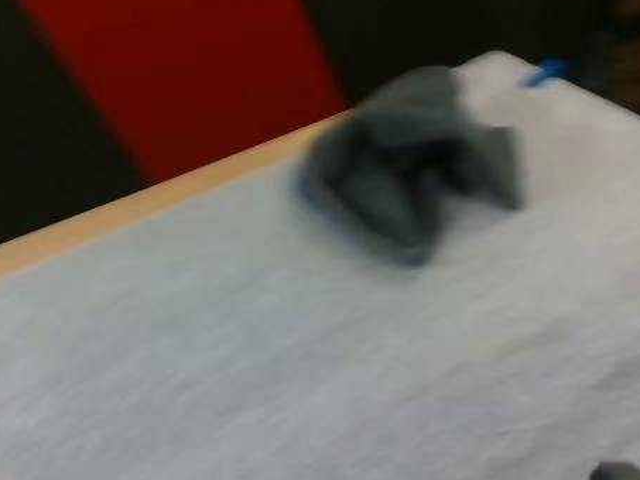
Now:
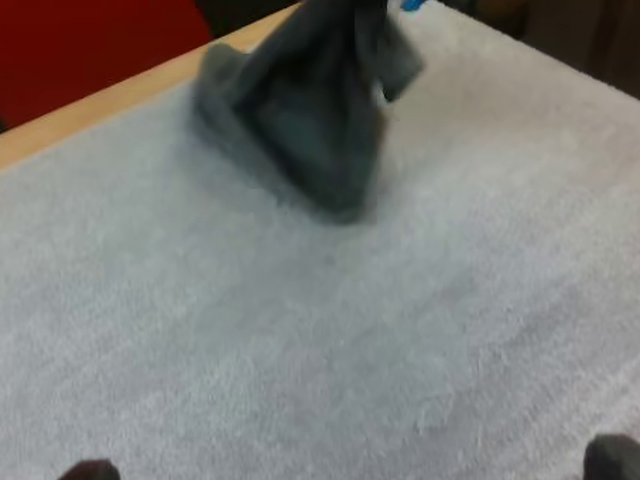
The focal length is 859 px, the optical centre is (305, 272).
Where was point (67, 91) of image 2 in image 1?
[209, 160]
